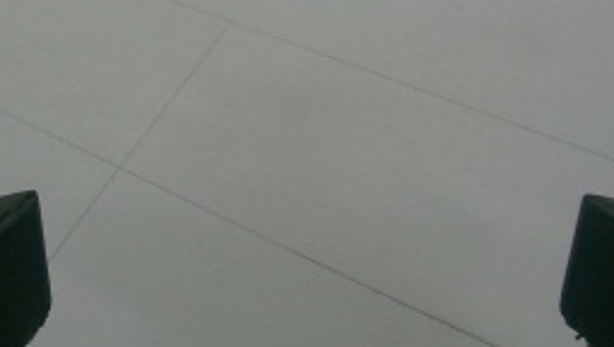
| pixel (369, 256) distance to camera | 19.7 cm |
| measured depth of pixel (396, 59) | 24.5 cm |
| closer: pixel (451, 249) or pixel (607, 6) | Pixel (451, 249) |
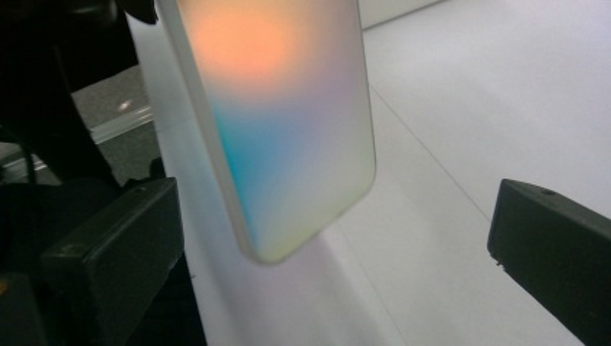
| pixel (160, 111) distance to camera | 31.3 cm |
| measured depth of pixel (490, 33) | 31.1 cm |
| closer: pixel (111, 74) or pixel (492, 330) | Pixel (492, 330) |
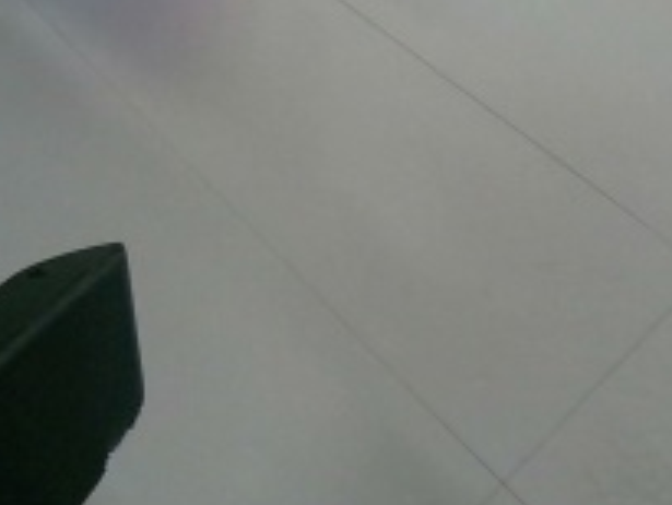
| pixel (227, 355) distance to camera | 22.2 cm |
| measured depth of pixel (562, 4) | 27.6 cm |
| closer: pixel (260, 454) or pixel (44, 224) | Pixel (260, 454) |
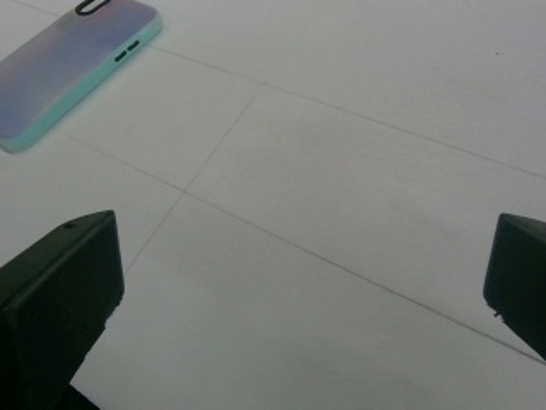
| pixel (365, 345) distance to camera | 16.7 cm |
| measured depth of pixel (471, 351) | 16.2 cm |
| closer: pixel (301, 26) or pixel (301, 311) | Pixel (301, 311) |
